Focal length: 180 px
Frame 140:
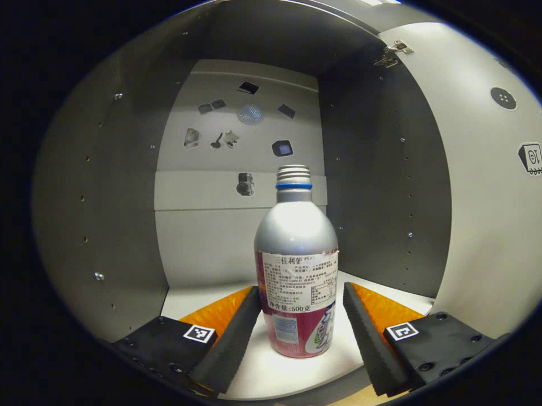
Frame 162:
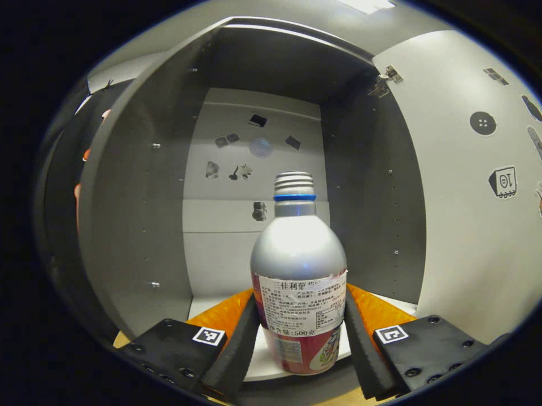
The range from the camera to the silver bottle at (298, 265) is 8.8 cm.
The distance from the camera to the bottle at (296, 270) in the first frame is 10.0 cm.
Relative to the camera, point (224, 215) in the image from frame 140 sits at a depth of 31.6 cm.
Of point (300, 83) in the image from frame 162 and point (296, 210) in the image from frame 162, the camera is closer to point (296, 210) in the image from frame 162.
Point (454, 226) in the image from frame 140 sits 12.7 cm from the camera.
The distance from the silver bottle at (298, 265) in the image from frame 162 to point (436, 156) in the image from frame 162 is 25.4 cm.
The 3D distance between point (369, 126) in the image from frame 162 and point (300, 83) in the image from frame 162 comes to 24.9 cm.
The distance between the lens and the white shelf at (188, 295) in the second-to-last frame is 26.5 cm.
